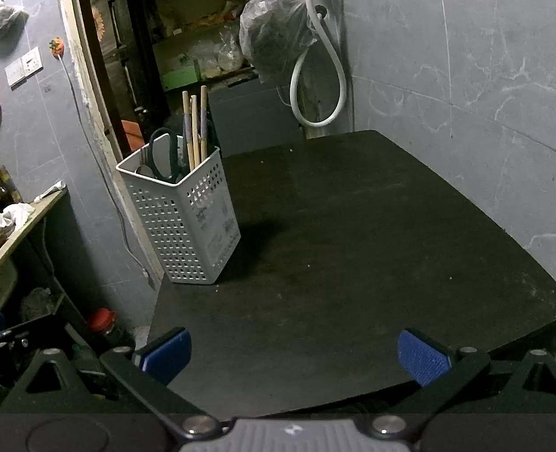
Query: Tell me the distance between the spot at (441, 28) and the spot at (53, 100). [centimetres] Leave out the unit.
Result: 119.2
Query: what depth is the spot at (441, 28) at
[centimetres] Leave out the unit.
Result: 39.2
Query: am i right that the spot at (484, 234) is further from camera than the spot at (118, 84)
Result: no
